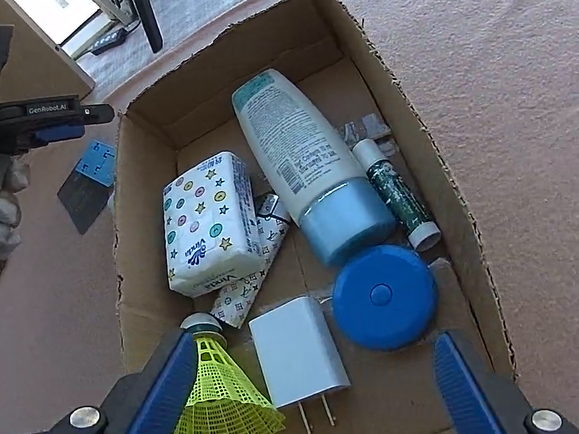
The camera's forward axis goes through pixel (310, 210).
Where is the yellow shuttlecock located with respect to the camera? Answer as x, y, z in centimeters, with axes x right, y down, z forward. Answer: (-4.2, 9.3, 18.5)
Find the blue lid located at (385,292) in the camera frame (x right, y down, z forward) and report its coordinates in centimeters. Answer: (3.3, 3.0, 18.9)
